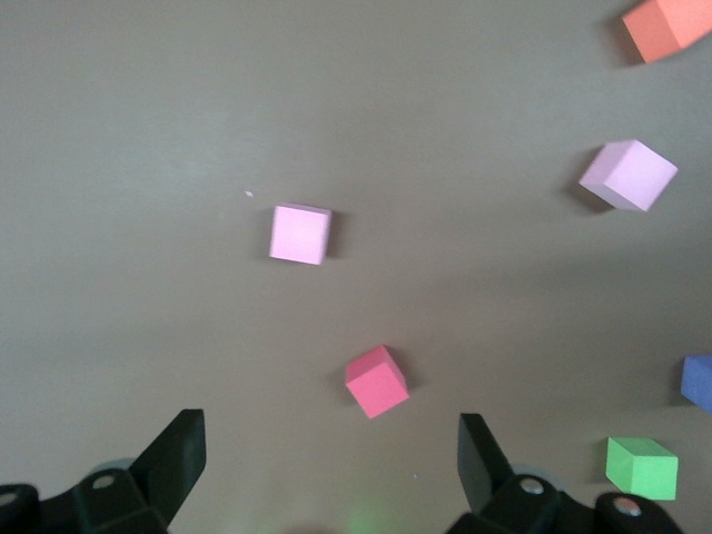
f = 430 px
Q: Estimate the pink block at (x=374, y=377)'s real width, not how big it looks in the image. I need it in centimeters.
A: 6.6 cm
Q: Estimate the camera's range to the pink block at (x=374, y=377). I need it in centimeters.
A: 55.5 cm
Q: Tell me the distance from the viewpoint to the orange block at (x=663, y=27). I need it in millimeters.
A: 474 mm
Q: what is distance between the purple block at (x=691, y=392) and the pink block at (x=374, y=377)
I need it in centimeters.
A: 44.9 cm
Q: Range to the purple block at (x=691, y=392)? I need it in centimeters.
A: 59.8 cm
